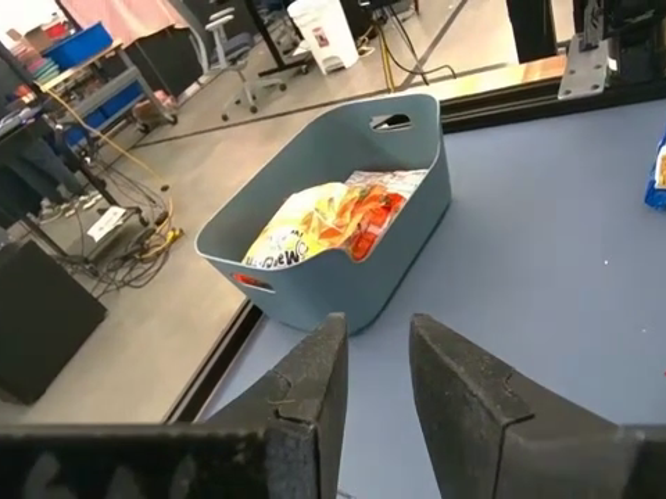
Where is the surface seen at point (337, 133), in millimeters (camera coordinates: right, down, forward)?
(6, -149, 580)

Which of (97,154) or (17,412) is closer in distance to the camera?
(17,412)

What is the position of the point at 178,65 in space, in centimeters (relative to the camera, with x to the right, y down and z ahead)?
(-175.3, -208.4, 510.9)

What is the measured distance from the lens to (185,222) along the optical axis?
298.7cm

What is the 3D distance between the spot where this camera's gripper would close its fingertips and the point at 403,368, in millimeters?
291

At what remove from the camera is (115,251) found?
3045 mm

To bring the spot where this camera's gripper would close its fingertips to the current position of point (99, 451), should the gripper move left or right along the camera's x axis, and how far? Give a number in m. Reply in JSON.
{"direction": "left", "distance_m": 0.030}

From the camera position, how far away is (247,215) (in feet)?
1.686

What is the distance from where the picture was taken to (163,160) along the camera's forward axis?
13.894 feet

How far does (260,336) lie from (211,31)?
12.639 ft

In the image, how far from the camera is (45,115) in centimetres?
275.5

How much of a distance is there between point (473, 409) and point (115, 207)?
11.827 feet

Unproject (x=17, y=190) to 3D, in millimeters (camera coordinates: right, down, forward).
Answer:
(-2065, -386, 2942)

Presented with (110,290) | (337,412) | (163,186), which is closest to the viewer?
(337,412)

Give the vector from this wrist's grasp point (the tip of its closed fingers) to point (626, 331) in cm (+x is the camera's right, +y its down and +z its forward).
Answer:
(20.3, 4.0, 21.3)

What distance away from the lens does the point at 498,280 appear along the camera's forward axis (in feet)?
1.343

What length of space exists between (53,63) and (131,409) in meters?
3.501

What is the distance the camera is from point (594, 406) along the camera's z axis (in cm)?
29.4

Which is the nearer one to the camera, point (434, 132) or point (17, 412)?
point (434, 132)

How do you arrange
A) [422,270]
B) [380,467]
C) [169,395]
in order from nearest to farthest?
[380,467] < [422,270] < [169,395]

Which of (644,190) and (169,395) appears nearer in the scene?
(644,190)

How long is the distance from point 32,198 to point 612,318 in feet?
11.691

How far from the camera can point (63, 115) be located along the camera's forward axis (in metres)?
2.852

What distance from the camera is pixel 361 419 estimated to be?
14.37 inches

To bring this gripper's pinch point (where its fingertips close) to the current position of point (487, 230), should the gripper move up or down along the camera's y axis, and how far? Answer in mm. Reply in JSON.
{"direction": "up", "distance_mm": 40}

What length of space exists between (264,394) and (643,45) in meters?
0.598

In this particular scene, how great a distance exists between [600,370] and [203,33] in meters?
4.175
